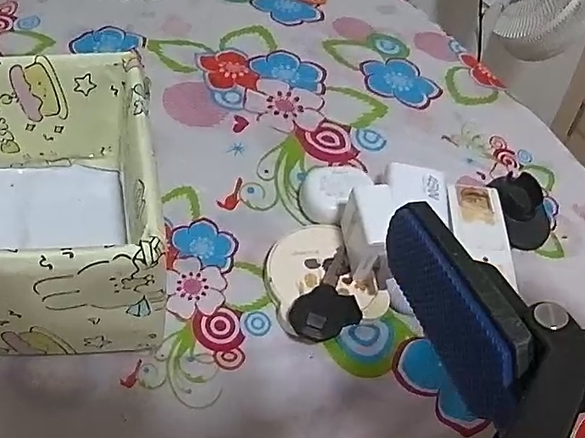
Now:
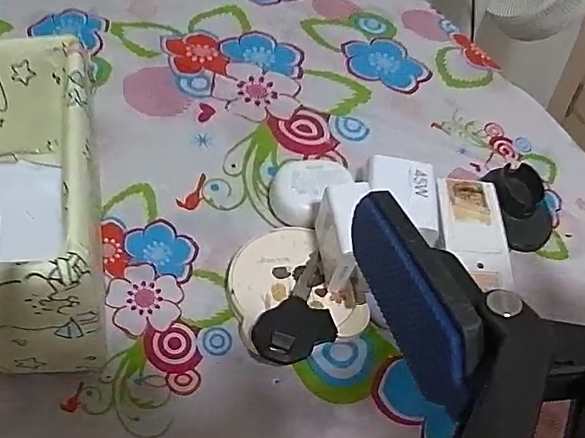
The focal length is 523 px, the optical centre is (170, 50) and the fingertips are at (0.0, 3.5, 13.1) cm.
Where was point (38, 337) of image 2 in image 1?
[111, 315]
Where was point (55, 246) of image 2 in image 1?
[112, 240]
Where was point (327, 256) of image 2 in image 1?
[352, 250]
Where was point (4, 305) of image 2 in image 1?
[90, 283]
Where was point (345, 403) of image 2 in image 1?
[370, 377]
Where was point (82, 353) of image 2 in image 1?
[146, 331]
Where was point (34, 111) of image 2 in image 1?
[92, 120]
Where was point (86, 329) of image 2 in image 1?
[154, 307]
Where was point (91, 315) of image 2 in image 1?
[160, 293]
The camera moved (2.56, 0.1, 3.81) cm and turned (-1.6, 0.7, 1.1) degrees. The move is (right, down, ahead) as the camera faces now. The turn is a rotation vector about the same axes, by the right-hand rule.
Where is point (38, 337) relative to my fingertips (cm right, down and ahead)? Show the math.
Match in image 1: (111, 315)
Lens distortion: too large to triangulate
Estimated depth ≈ 18.2 cm
Right of the camera ≈ -5.3 cm
Down from the camera ≈ 11.5 cm
Offset = (right, down, depth) - fingertips = (-5.3, 11.5, 18.2) - (0.0, 3.5, 13.1) = (-5.3, 8.0, 5.1) cm
Would the fingertips close on that exact spot? no
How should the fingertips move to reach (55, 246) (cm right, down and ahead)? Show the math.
Match in image 1: (112, 240)
Lens distortion: too large to triangulate
Estimated depth ≈ 26.4 cm
Right of the camera ≈ -6.2 cm
Down from the camera ≈ 10.6 cm
Offset = (right, down, depth) - fingertips = (-6.2, 10.6, 26.4) - (0.0, 3.5, 13.1) = (-6.2, 7.1, 13.3) cm
Would the fingertips close on that exact spot? no
